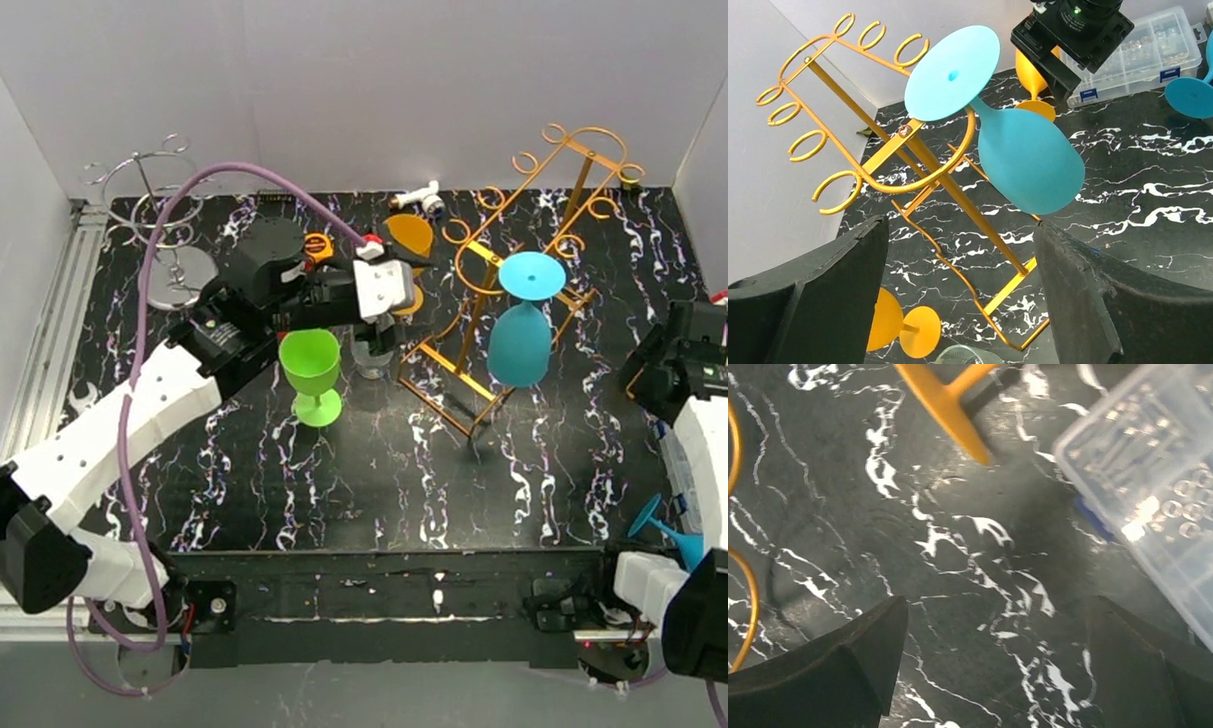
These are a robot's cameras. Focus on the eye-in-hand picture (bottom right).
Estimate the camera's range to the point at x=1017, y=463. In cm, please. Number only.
23.8
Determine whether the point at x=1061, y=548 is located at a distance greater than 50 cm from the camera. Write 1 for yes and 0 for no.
0
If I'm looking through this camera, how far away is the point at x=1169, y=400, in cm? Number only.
18.2
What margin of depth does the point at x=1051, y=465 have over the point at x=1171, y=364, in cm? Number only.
5.6
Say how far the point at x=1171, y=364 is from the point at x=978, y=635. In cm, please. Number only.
18.8
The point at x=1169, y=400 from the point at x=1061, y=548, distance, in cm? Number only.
10.0
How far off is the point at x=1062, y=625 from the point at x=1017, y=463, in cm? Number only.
10.6
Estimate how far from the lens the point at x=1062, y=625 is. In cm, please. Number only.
25.5
